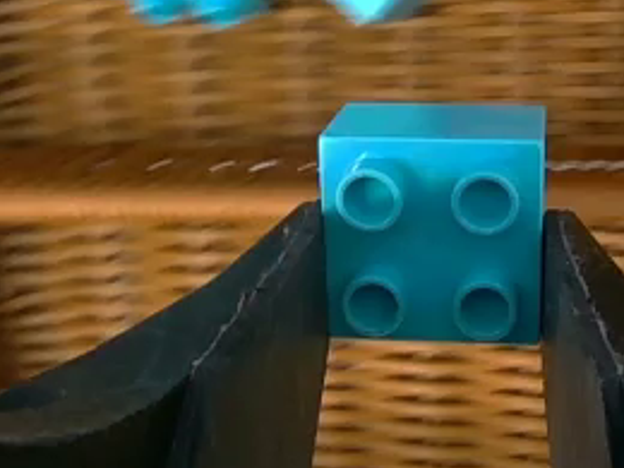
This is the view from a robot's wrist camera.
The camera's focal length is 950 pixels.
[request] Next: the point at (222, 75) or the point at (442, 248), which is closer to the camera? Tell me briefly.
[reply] The point at (442, 248), by the look of it.
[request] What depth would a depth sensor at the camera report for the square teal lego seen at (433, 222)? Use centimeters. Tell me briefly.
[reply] 13 centimetres from the camera.
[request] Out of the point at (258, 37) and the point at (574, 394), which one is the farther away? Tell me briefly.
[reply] The point at (258, 37), by depth.
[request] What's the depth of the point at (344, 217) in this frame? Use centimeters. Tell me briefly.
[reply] Estimated at 14 centimetres.
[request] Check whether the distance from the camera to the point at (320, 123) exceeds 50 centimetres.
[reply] No
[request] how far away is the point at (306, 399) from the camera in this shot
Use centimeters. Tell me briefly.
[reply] 13 centimetres from the camera.
